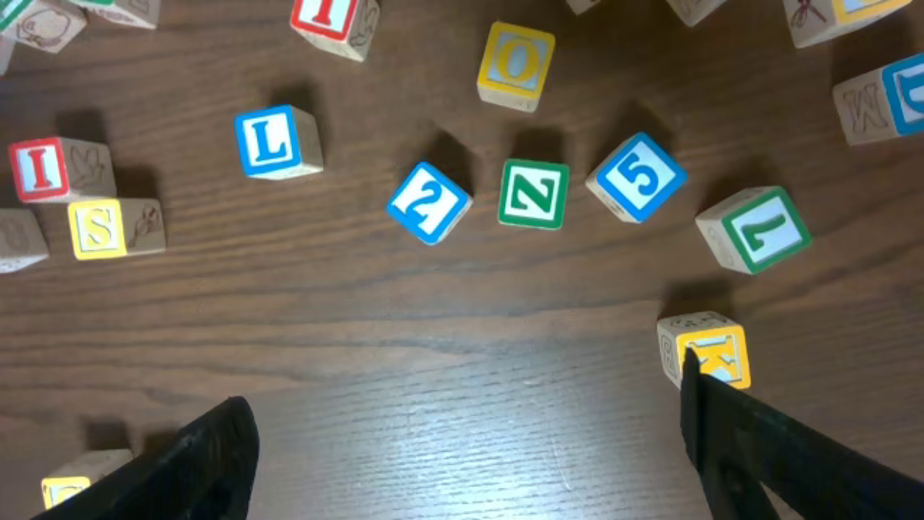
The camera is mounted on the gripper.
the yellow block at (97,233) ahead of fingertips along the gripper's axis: 6.0 inches
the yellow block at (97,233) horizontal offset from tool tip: 7.4 inches to the left
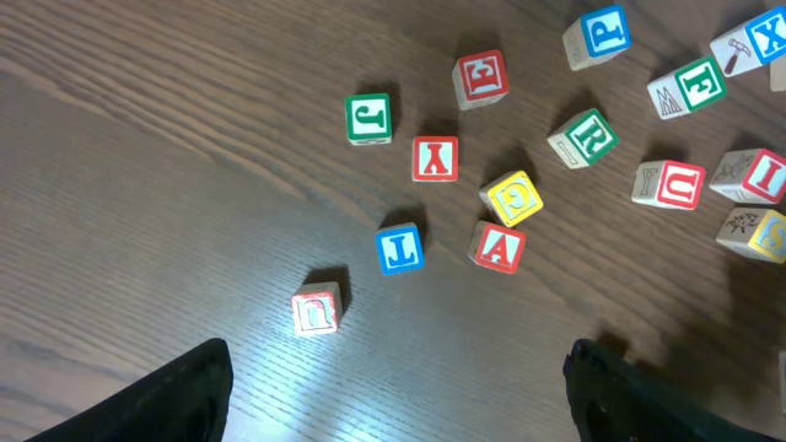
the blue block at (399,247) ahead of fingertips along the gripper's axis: 6.7 inches
